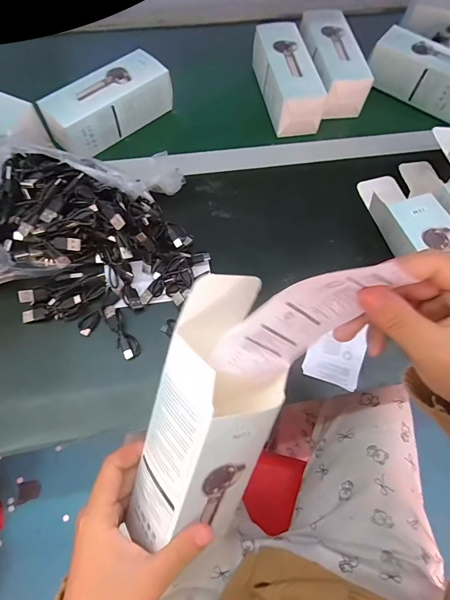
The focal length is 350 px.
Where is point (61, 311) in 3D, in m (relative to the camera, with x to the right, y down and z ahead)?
(-0.173, 0.012, 0.371)

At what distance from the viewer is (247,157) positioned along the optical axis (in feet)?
1.584

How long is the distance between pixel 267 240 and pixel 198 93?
375mm

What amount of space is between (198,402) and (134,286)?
0.717 feet

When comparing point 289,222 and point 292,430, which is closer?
point 289,222

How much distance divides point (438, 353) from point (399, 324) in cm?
2.4

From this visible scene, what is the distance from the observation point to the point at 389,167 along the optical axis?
18.55 inches

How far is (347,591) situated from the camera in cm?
33.7

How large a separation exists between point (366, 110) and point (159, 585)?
2.152ft

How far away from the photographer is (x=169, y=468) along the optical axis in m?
0.237

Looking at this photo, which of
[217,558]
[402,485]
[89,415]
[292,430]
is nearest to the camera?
[89,415]

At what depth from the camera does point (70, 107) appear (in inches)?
16.76

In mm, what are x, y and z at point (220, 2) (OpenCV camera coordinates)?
(-7, -497, 583)

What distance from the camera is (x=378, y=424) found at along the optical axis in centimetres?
48.7

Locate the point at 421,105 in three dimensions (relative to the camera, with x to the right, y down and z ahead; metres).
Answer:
(0.295, -0.293, 0.526)

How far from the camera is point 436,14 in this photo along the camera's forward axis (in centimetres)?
55.4

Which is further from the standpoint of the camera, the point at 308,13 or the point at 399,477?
the point at 308,13

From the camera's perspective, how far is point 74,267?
1.277 ft

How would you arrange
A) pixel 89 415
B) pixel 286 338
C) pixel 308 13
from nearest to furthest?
pixel 286 338 → pixel 89 415 → pixel 308 13

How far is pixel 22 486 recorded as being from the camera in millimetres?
962

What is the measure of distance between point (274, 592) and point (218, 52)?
2.550ft

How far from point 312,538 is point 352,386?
0.229 meters

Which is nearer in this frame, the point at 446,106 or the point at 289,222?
the point at 289,222
